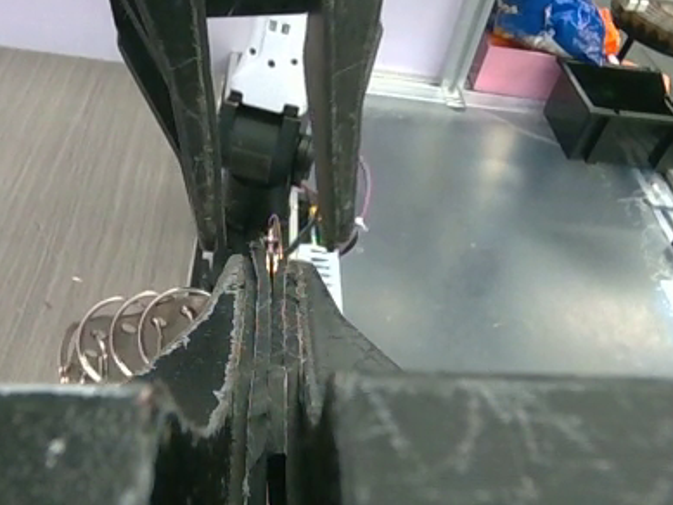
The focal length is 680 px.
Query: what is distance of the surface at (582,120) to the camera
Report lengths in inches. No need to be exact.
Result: 31 in.
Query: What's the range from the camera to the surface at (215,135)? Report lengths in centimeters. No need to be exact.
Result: 15 cm.
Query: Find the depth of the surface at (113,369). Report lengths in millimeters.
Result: 530 mm.
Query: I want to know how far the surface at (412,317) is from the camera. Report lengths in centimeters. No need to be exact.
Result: 62 cm.
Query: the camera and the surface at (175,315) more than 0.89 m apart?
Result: Nope.
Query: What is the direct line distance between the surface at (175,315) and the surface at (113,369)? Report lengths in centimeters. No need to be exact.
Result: 7 cm.
